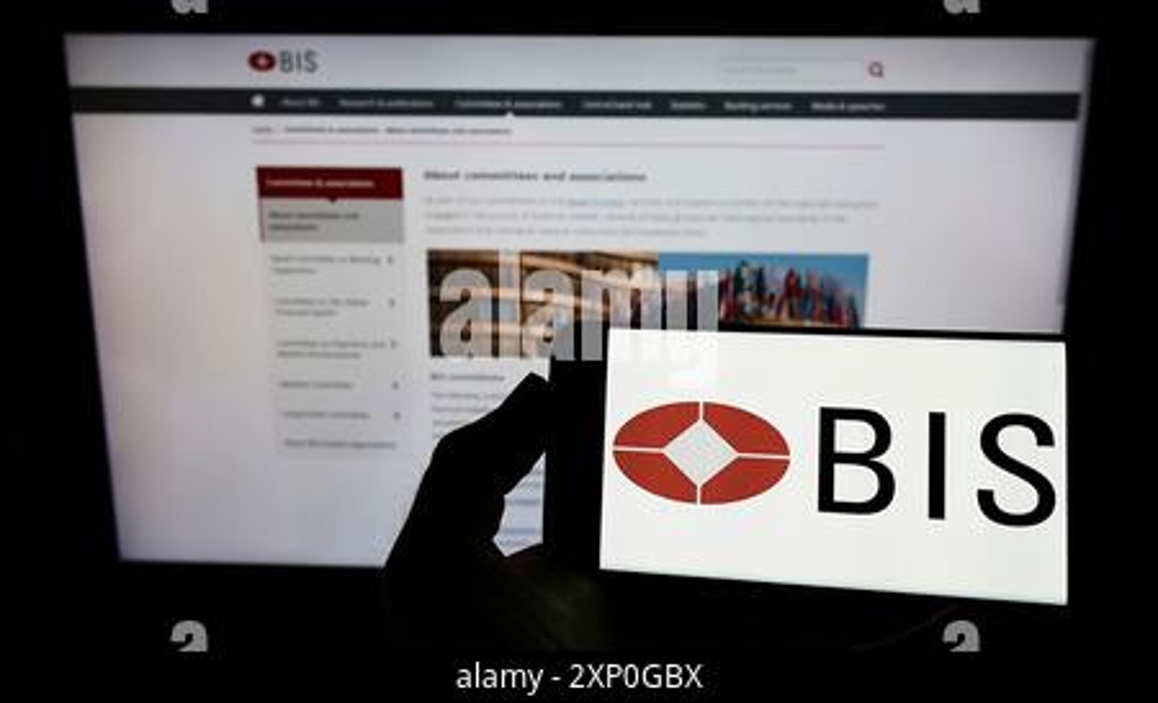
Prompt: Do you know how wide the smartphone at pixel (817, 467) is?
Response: 81 mm

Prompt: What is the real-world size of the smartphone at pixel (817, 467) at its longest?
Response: 143 mm

